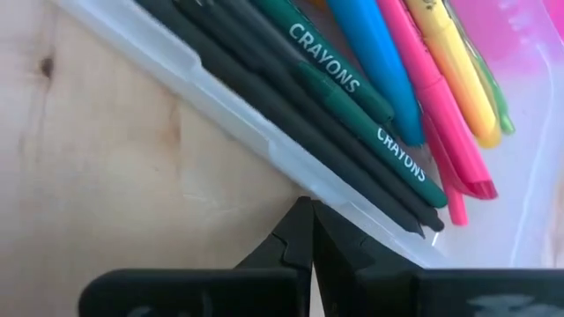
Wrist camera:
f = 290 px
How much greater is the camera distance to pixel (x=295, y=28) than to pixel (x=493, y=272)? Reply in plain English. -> 6.2 cm.
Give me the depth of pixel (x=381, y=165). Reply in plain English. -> It's 11.5 cm away.
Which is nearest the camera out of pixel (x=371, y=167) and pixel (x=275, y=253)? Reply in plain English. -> Pixel (x=275, y=253) is closer.
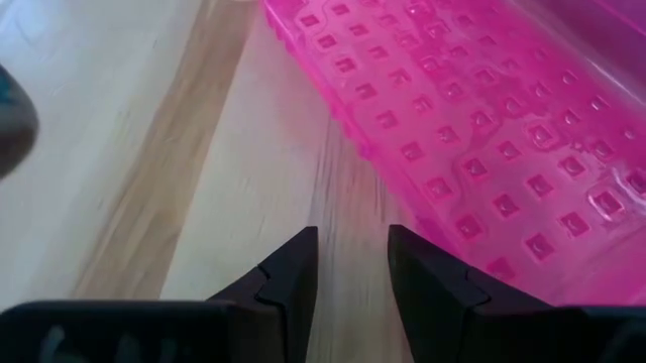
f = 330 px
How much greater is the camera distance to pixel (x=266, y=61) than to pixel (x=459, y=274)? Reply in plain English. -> 8.6 cm.
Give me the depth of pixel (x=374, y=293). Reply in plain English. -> It's 10.8 cm away.
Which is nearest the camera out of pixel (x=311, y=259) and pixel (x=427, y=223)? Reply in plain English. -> Pixel (x=311, y=259) is closer.
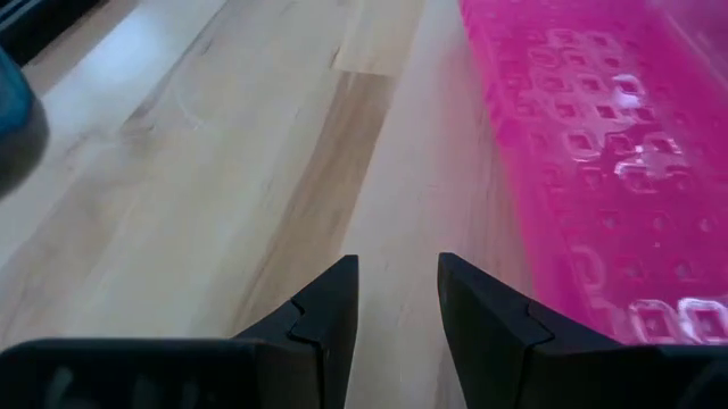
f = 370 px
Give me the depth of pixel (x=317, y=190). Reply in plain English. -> It's 15.9 cm away.
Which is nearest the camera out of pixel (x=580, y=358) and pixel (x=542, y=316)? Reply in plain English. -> Pixel (x=580, y=358) is closer.
